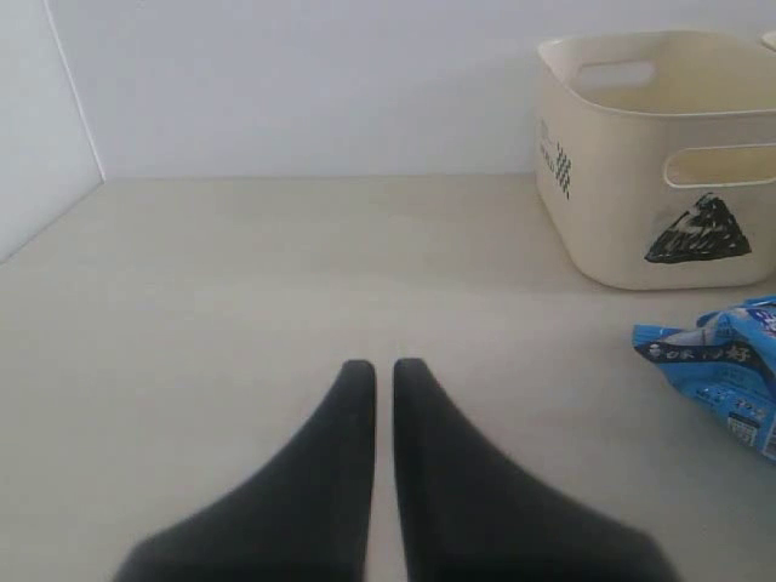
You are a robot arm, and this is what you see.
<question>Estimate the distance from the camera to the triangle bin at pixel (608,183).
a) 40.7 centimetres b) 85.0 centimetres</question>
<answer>a</answer>
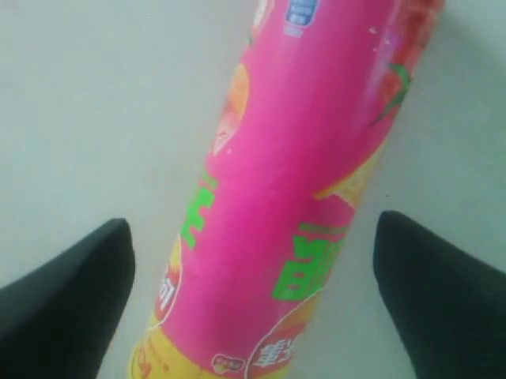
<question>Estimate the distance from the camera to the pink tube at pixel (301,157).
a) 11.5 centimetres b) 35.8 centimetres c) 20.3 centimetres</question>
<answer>a</answer>
